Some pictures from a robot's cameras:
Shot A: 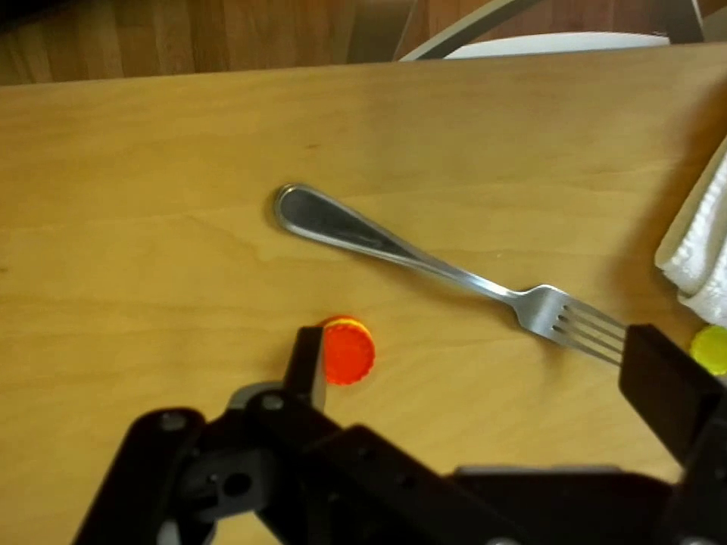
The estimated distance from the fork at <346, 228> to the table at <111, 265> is 11.4 centimetres.
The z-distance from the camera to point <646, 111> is 28.2 centimetres.
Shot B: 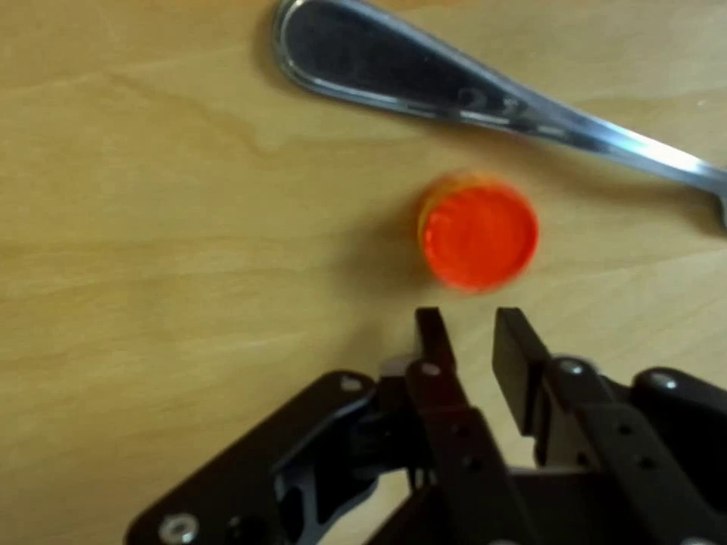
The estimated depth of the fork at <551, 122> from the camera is 14.8 centimetres.
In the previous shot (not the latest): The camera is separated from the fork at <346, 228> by 27.5 centimetres.
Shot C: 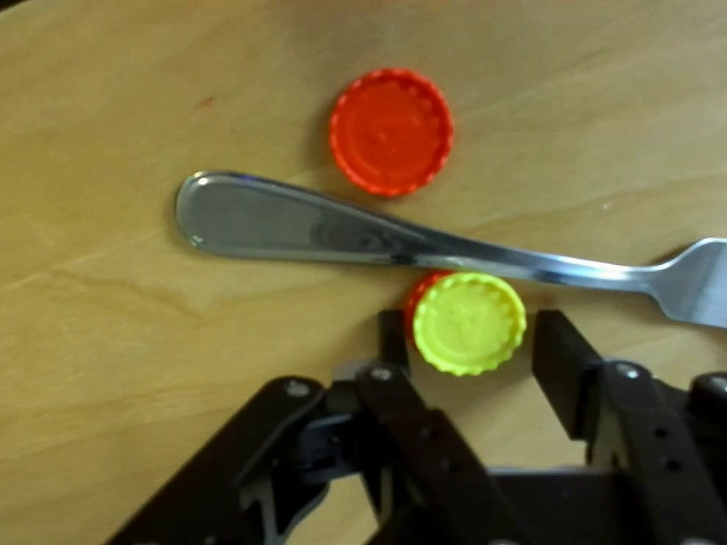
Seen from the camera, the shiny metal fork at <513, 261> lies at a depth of 15.3 centimetres.
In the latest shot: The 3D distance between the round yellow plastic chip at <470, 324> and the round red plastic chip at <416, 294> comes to 1.8 centimetres.
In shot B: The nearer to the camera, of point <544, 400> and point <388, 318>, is point <544, 400>.
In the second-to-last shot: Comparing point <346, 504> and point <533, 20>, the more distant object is point <533, 20>.
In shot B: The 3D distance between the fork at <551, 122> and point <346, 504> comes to 10.9 centimetres.
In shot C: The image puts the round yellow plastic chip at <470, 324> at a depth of 16.1 centimetres.
